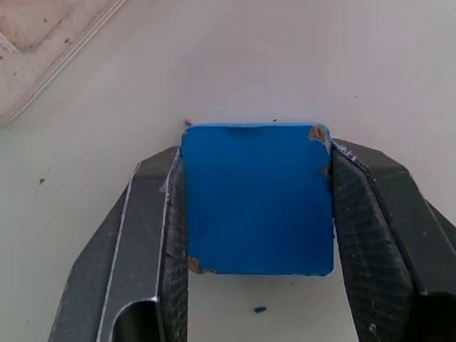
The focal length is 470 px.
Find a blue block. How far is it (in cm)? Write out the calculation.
Position in the image: (258, 179)
Opposite edges: (256, 125), (258, 274)
Span in the image = √((258 − 256)² + (274 − 125)²) = 149 px
Actual span ≈ 3.0 cm
Distance = focal length × actual span ÷ span in the image = 470 × 3.0 ÷ 149 = 9.5 cm
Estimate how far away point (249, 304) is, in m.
0.10
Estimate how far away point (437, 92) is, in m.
0.10
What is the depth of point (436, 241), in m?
0.06
